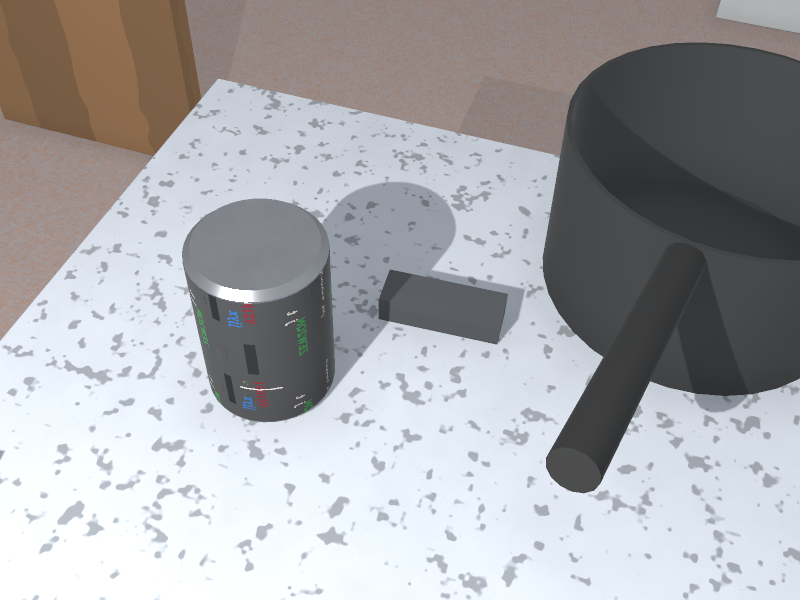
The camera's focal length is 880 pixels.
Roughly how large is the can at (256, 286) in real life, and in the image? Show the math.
True span ≈ 12.5 cm
Endpoints: (253, 199), (263, 421)
Span in the image = √((263 − 253)² + (421 − 199)²) = 222 px
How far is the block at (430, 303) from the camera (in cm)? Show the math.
True span ≈ 7.6 cm
Endpoints: (381, 293), (502, 319)
Span in the image = √((502 − 381)² + (319 − 293)²) = 124 px
Depth = focal length × true span ÷ span in the image = 880 × 7.6 ÷ 124 = 53.9 cm
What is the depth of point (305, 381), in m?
0.483
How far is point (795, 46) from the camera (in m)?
2.464
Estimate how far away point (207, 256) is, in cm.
43.6
